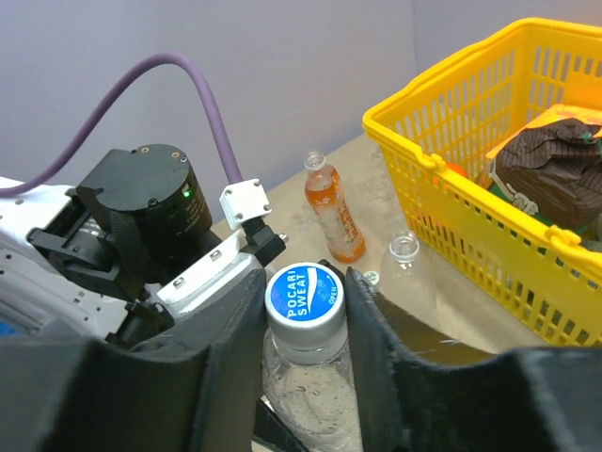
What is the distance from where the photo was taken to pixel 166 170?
0.704 ft

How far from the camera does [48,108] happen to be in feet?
1.933

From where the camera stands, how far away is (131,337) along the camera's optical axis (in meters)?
0.507

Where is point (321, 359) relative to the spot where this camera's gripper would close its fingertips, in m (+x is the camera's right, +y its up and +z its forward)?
(0.006, -0.030, -0.011)

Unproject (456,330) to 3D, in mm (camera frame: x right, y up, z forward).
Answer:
(210, -139, 521)

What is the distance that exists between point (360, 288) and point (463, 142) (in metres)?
0.569

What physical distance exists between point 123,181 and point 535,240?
0.329 meters

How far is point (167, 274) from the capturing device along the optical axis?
0.239 m

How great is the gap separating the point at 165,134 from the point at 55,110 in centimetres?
17.3

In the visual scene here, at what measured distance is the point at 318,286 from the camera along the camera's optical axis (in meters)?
0.132

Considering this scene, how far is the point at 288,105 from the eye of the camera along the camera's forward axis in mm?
786

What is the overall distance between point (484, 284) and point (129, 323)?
0.497 metres

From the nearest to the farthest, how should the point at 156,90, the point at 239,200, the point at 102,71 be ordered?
the point at 239,200 < the point at 102,71 < the point at 156,90

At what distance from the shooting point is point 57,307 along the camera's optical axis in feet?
1.490

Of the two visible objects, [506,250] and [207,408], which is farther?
[506,250]

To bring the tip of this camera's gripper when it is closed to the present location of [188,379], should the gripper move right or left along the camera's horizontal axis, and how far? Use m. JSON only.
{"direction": "left", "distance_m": 0.016}

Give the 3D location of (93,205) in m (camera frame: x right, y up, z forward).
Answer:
(-0.131, 0.016, 0.224)

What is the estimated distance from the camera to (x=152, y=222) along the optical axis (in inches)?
8.09

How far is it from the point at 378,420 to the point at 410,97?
0.507m

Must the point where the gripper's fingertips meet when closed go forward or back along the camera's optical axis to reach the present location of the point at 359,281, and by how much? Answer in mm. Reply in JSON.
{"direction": "back", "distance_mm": 26}

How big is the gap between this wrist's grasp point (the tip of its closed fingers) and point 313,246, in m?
0.553

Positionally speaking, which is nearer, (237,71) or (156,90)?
(156,90)

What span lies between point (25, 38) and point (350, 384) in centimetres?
66.7

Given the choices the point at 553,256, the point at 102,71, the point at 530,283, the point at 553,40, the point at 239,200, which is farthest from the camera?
the point at 102,71

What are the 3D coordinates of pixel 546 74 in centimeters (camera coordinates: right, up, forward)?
(36.2, 23.8, 55.4)

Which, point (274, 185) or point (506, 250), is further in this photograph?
point (274, 185)

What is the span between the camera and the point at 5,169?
0.607 meters
